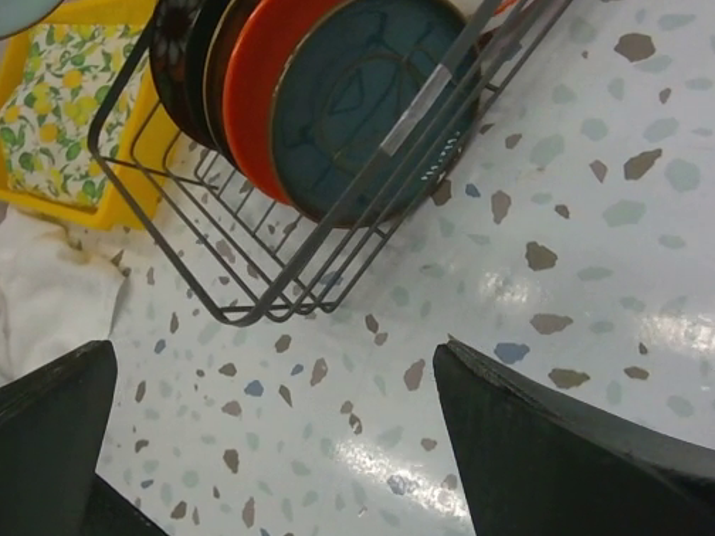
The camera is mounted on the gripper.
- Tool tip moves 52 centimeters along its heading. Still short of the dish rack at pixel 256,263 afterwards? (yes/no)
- no
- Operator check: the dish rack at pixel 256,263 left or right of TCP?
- It's left for the dish rack at pixel 256,263.
